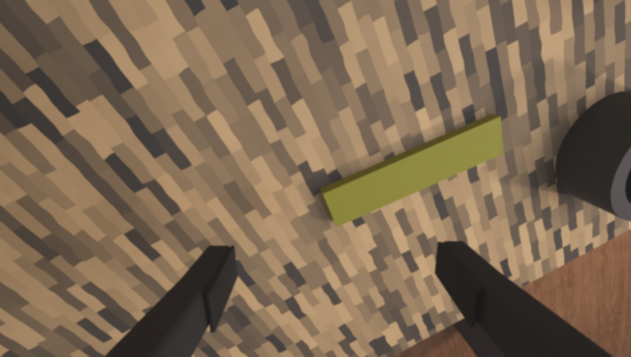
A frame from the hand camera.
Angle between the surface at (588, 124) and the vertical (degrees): 0
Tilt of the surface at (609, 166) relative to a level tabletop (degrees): 90
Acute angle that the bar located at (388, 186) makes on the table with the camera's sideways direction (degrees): 21
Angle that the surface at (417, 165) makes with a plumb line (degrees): 90
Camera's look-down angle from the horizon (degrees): 64
